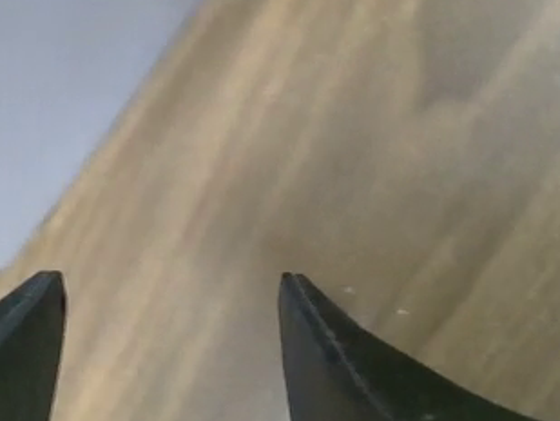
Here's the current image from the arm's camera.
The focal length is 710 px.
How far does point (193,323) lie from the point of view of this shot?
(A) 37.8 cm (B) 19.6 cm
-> (B) 19.6 cm
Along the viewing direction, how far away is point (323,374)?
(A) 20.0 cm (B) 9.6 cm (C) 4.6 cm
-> (B) 9.6 cm
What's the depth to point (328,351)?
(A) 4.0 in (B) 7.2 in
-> (A) 4.0 in
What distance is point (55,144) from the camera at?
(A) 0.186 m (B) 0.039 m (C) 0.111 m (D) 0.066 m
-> (A) 0.186 m
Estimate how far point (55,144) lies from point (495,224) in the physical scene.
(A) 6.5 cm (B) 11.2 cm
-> (B) 11.2 cm
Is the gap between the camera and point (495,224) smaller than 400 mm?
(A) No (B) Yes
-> (B) Yes
